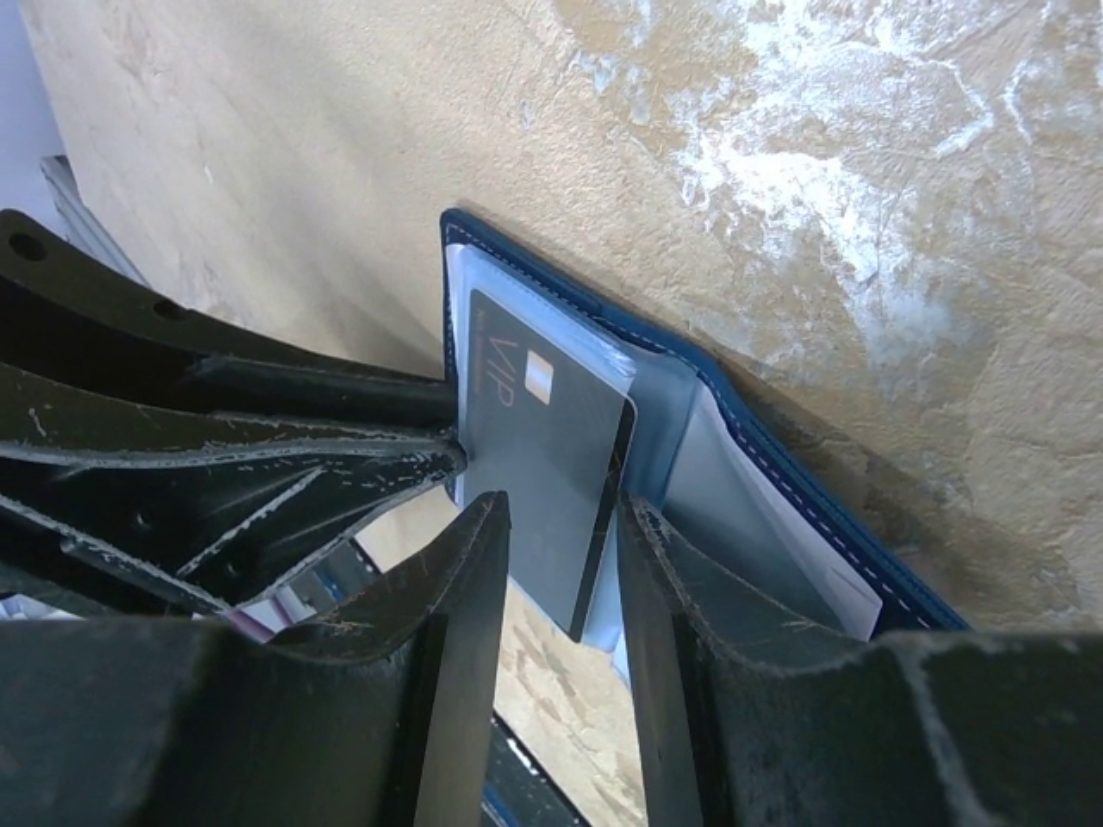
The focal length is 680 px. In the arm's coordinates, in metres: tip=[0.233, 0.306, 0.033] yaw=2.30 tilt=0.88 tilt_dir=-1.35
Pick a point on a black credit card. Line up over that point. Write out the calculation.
Black credit card: pixel (545, 422)
Where the gripper would land: (586, 490)
Offset right in the picture ≈ -0.013 m
Offset up in the picture ≈ 0.013 m
Picture right, in the arm's axes = (cos(yaw), sin(yaw)) = (cos(2.30), sin(2.30)) = (-0.666, 0.746)
Picture up, in the arm's axes = (-sin(yaw), cos(yaw)) = (-0.746, -0.666)
Move = offset right · picture right + offset up · picture up = -0.013 · (-0.666, 0.746) + 0.013 · (-0.746, -0.666) = (-0.001, -0.018) m
Goal = tip + move = (0.233, 0.306) + (-0.001, -0.018) = (0.232, 0.288) m
Length of the move = √((-0.001)² + (-0.018)²) = 0.018 m
Lined up already (within 0.02 m)? 0.018 < 0.02, so yes
